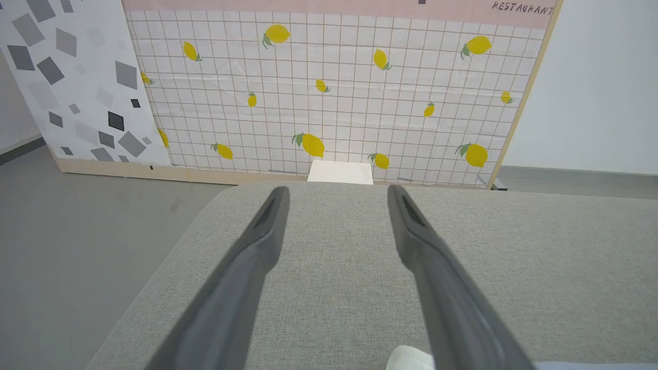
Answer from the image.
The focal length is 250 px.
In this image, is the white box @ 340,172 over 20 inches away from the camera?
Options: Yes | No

Yes

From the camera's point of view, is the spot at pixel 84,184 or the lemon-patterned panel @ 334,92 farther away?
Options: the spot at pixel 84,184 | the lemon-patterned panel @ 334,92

the spot at pixel 84,184

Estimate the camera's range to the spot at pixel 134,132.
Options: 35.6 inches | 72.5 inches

35.6 inches

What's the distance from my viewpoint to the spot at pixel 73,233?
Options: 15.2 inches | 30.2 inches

30.2 inches

